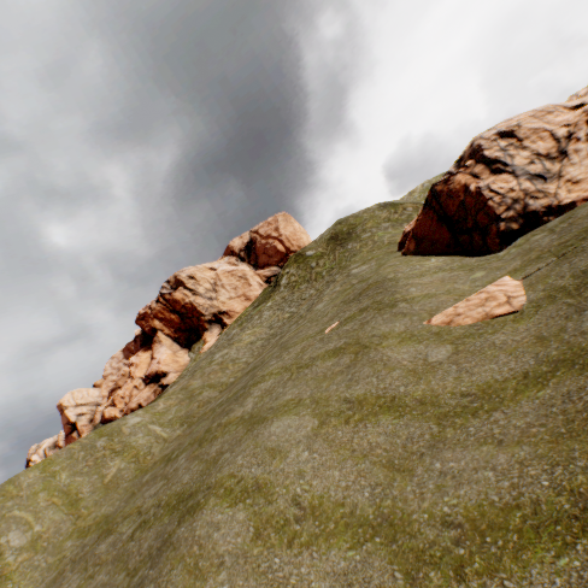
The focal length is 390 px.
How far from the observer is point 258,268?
175 feet

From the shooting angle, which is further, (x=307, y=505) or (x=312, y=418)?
(x=312, y=418)

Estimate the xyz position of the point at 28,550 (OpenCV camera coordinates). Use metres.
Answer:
(-10.29, 9.93, 14.45)

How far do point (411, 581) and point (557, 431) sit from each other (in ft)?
10.2

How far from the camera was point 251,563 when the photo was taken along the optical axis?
262 inches

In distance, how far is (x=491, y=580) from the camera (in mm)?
4531

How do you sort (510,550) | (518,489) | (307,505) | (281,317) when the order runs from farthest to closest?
(281,317)
(307,505)
(518,489)
(510,550)

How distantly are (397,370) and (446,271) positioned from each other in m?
8.18

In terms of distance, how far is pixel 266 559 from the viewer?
663 centimetres

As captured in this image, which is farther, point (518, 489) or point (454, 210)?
point (454, 210)

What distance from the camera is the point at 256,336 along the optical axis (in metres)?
31.9

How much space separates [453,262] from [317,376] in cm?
964

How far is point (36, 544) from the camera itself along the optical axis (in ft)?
48.2

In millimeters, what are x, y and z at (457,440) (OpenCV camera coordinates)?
(3078, 2783, 7202)

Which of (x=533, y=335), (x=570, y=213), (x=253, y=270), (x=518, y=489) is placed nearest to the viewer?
(x=518, y=489)

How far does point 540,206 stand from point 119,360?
59.5 m

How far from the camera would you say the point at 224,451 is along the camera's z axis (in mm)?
11843

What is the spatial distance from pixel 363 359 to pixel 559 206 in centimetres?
1049

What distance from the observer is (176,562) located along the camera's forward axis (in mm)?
7553

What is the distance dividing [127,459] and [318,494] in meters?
15.0

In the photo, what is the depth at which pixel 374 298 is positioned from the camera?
57.3 feet

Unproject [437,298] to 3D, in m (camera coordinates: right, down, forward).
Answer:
(5.28, 0.19, 14.21)

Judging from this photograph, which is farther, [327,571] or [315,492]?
[315,492]
